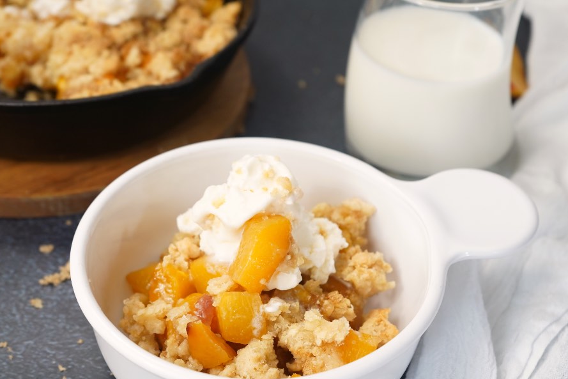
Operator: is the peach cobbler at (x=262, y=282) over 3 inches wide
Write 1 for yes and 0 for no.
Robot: 1
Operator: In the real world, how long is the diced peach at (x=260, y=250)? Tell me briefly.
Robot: 1.1 inches, roughly.
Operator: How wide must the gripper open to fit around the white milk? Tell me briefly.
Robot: Close to 3.1 inches.
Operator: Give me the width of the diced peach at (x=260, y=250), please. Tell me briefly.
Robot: Around 0.6 inches, I'd say.
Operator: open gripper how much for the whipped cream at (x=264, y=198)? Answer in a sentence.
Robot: My estimate is 2.0 inches.
